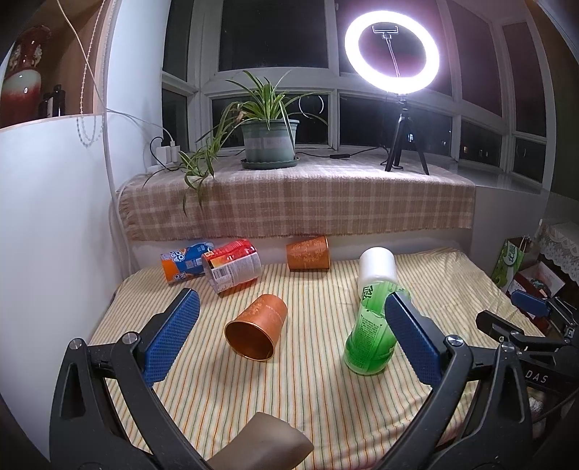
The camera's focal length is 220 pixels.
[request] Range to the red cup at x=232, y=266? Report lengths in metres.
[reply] 0.386 m
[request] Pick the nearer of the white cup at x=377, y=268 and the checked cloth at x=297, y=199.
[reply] the white cup
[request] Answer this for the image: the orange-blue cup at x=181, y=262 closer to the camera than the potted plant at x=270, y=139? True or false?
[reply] true
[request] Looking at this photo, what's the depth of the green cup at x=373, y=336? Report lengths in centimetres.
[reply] 20.9 cm
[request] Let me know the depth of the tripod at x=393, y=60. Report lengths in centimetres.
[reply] 41.9 cm
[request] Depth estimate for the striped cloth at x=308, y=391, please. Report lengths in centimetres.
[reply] 22.4 cm
